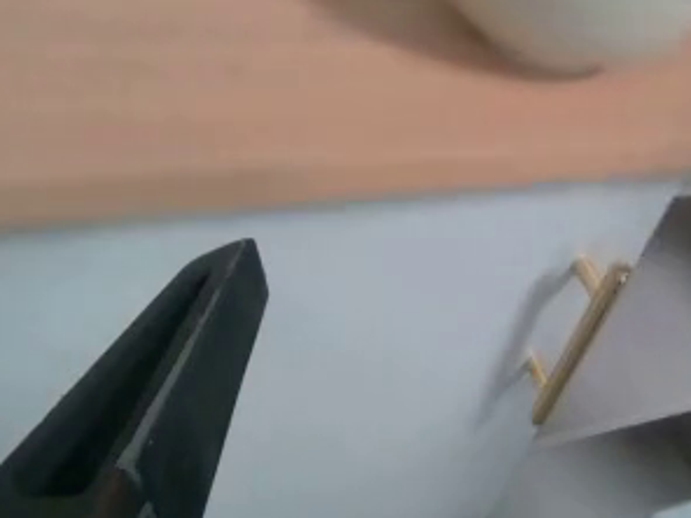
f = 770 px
Q1. Is the point at (59,274) more than 68 cm from where the picture was taken?
A1. no

Q2. Give me the range from the camera to the point at (47,3). Report lengths in cm.
A2. 29.2 cm

Q3. In this picture, how far from the camera is the point at (306,225)? Report lengths in cm.
A3. 30.2 cm

Q4. Find the distance between the point at (559,106) and the camera. Report lengths in cm.
A4. 30.6 cm

Q5. What's the distance from my viewpoint to the point at (477,325)? Report lengths in cm.
A5. 39.7 cm

Q6. At what distance from the camera does the point at (444,481) appear? Report lengths in cm.
A6. 56.5 cm

Q7. Depth to the point at (243,148), please. Report lengths in cm.
A7. 26.8 cm

Q8. How far apart, point to point, are the point at (59,274) and the point at (243,148)? Report lengths in cm.
A8. 7.9 cm

